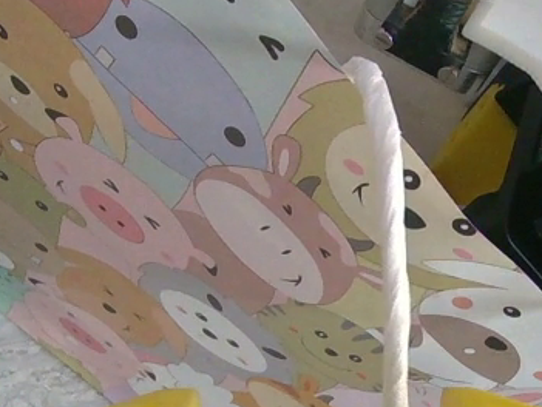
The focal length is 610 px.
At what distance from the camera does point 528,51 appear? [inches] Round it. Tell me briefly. It's roughly 6 inches from the lens.
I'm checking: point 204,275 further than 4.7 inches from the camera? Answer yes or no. yes
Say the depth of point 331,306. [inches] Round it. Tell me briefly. That's 7 inches.
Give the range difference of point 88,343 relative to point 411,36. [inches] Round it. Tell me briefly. Around 6 inches deeper.
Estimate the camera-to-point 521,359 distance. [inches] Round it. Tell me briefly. Estimated at 6 inches.
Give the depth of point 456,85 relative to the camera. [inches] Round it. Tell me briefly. I'd estimate 6 inches.
